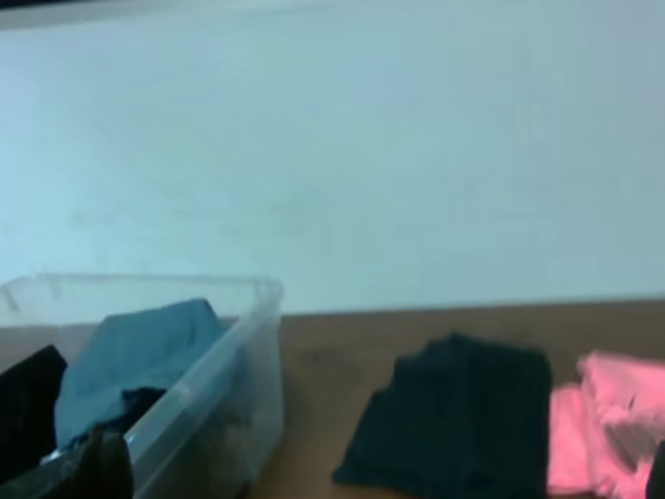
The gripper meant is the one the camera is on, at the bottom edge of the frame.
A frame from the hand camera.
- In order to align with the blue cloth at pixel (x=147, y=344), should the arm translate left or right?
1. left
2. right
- 1
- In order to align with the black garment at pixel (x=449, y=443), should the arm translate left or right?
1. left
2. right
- 2
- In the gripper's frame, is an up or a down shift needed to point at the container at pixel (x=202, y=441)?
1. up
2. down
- 2
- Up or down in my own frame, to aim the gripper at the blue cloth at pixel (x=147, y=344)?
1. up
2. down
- 2
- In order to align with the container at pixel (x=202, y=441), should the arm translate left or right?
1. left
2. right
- 1
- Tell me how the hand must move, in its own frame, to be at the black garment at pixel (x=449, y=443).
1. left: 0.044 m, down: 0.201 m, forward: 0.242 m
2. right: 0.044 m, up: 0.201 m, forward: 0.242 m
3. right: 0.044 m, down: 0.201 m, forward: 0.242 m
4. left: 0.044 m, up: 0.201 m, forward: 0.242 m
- 3
